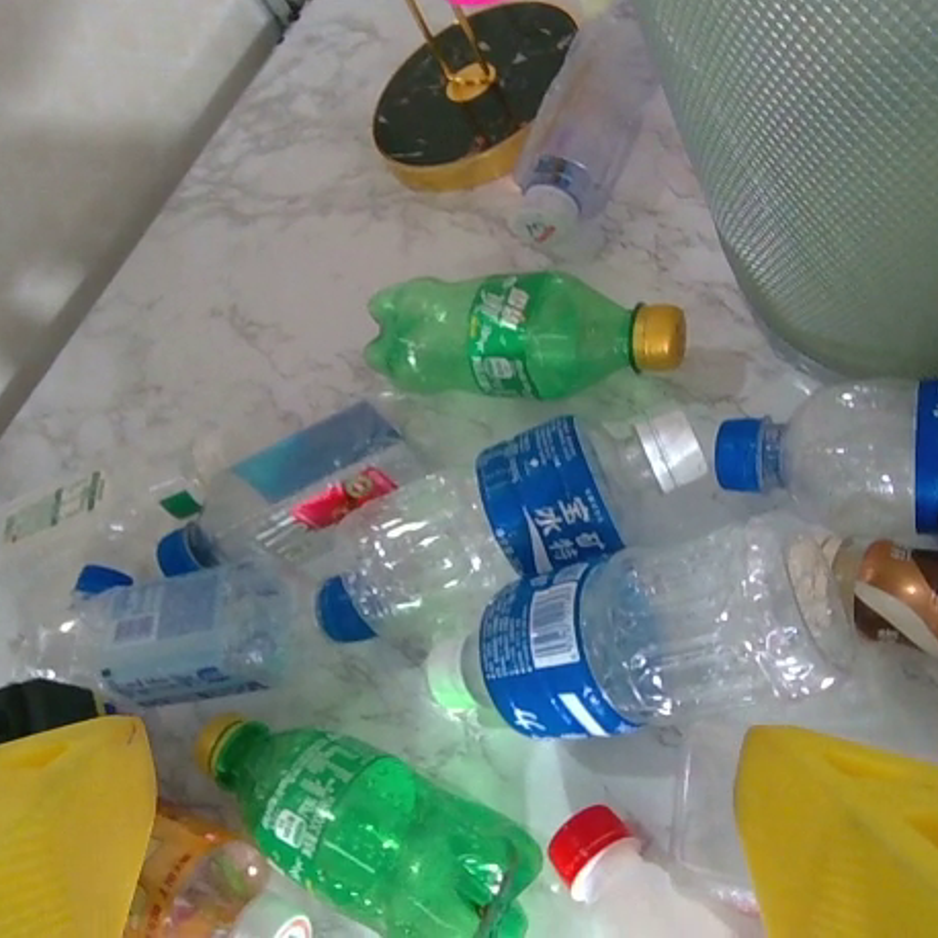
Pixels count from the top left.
Input: What forward distance along the gripper's axis separates the fingertips from the blue-capped bottle at (x=934, y=461)? No need to be exact.
Output: 17 cm.
Input: How far to go forward till I'm level with the green bottle at (x=537, y=334)? No need to be exact.
Output: 29 cm.
Input: If you want to line up with the green bottle at (x=537, y=334), is it a left or a right move?
Output: Right.
Input: Determine whether the blue-capped bottle at (x=934, y=461) is positioned to the right of the gripper in the frame. Return a boolean.
Output: True
